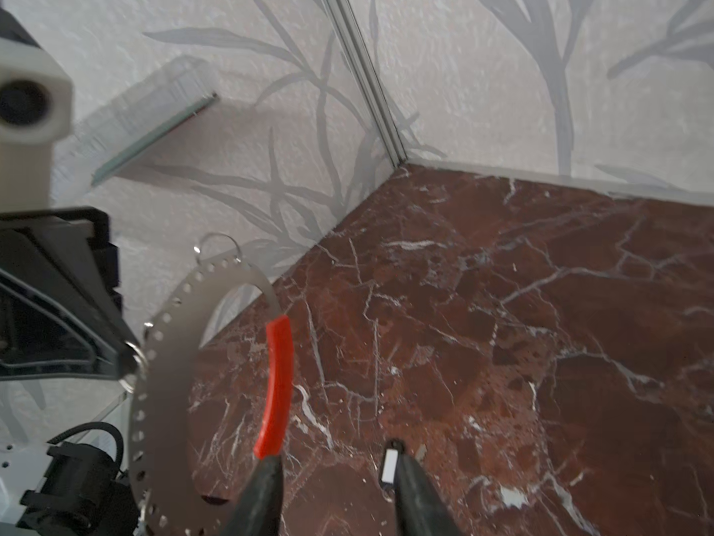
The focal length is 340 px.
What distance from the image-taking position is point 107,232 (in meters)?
0.20

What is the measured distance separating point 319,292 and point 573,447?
0.42 metres

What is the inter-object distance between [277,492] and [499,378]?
0.34m

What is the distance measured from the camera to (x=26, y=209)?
0.528ft

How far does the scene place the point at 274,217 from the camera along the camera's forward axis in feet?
2.47

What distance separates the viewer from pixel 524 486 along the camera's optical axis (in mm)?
296

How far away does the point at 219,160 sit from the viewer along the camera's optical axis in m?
0.66

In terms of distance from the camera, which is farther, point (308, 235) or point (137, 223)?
point (308, 235)

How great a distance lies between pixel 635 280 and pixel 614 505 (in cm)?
21.6

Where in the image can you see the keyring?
[163,390]

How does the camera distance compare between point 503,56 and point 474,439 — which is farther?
point 503,56

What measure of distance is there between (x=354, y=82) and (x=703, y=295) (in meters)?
0.67

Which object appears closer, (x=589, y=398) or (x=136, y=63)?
(x=589, y=398)

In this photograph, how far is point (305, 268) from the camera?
2.263ft

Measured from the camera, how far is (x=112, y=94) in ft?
1.76

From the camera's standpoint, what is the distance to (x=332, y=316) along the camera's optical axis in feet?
1.82

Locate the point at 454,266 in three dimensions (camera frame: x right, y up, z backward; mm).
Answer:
(141, 1, -509)

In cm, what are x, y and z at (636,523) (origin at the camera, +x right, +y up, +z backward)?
(20.2, -17.4, -25.6)
